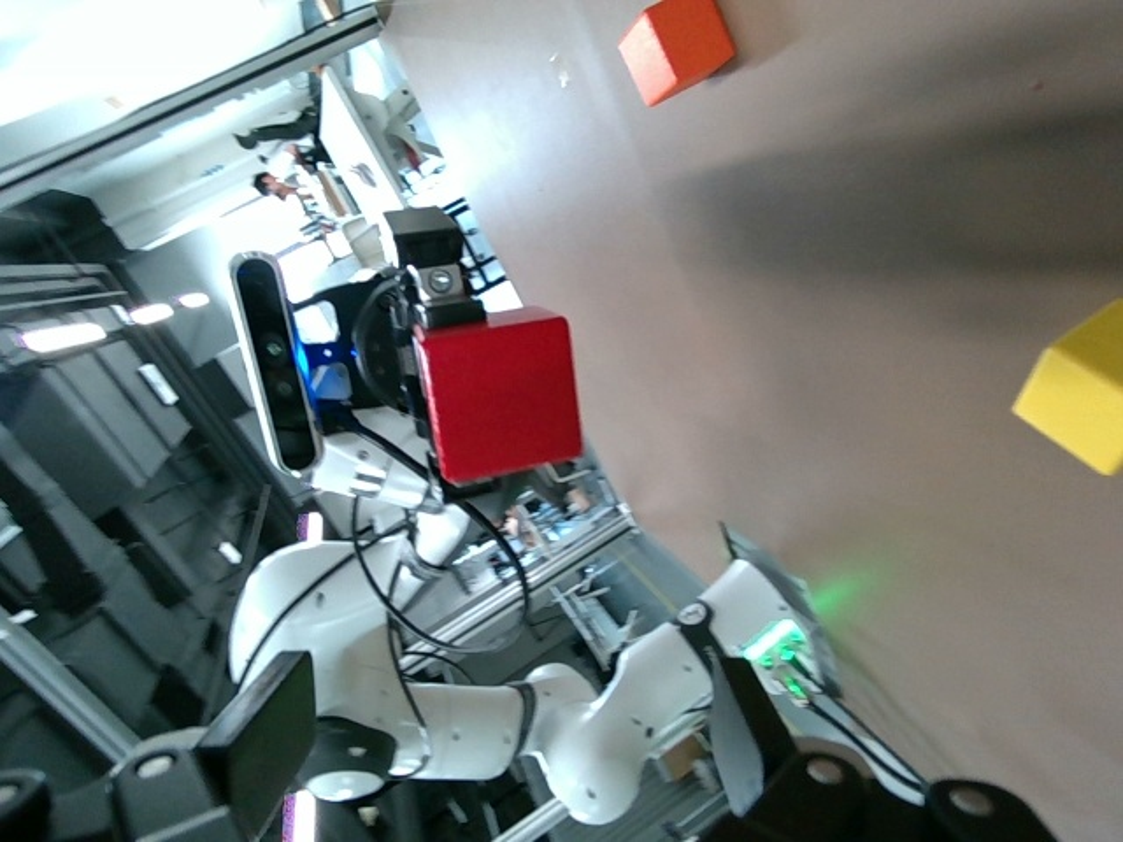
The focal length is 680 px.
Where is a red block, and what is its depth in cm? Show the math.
Pixel: (500, 386)
Edges: (487, 318), (518, 471)
Size in the image = sqrt((518 - 487)**2 + (471 - 318)**2) = 156 px
Actual size ~ 5.5 cm
Depth = focal length * actual size / size in the image = 680 * 5.5 / 156 = 24.0 cm
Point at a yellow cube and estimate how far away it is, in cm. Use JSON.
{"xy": [1071, 402], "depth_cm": 30.1}
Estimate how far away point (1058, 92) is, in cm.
28.4
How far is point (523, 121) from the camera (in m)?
0.847
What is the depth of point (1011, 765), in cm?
61.6
